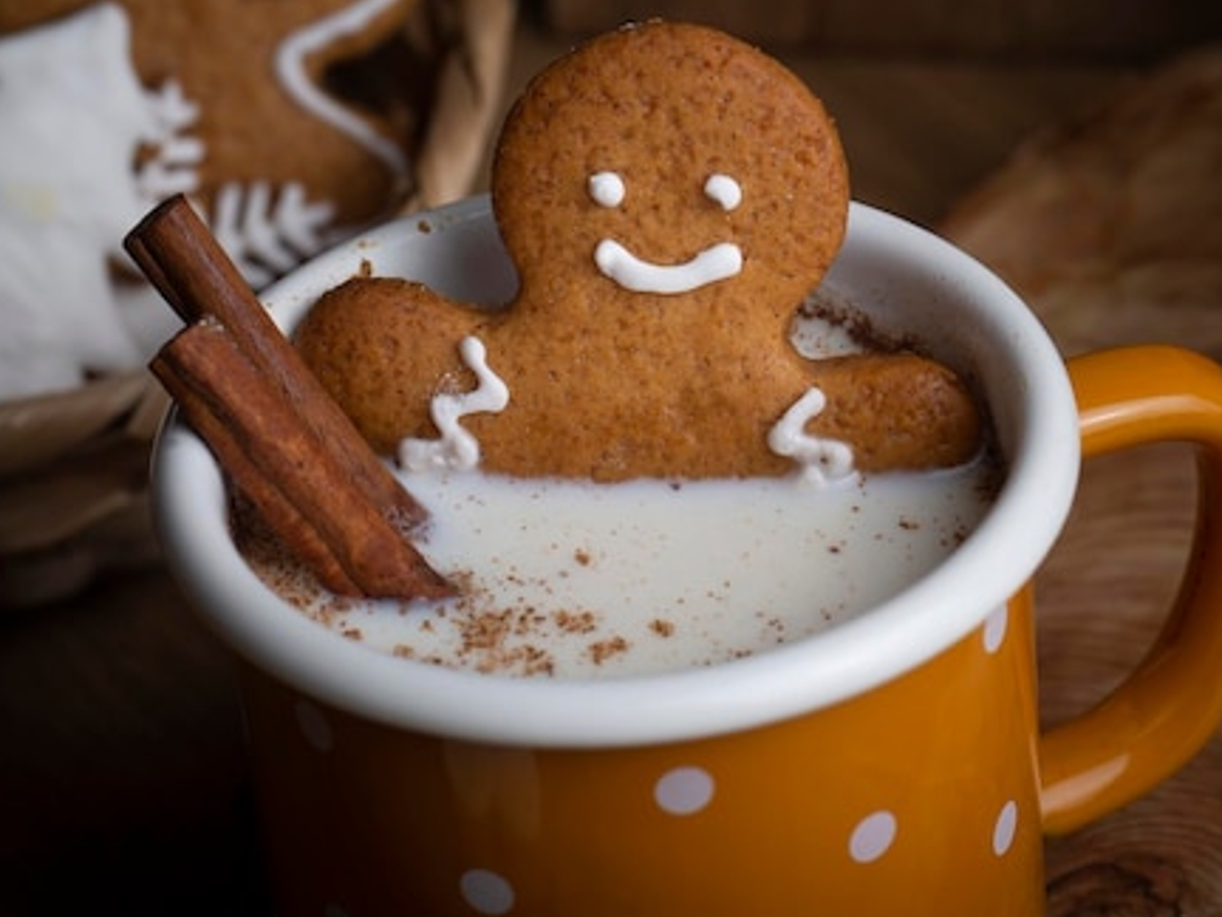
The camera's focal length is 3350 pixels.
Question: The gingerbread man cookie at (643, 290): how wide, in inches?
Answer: About 2.1 inches.

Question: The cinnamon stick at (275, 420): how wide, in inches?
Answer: About 0.5 inches.

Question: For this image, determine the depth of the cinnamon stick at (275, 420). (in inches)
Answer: 12.5 inches or so.

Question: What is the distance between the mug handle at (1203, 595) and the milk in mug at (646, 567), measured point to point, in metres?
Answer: Straight line: 0.065 metres.

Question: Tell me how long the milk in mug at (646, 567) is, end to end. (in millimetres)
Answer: I'd say 68 millimetres.

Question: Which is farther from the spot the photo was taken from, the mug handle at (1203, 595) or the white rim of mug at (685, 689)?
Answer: That's the mug handle.

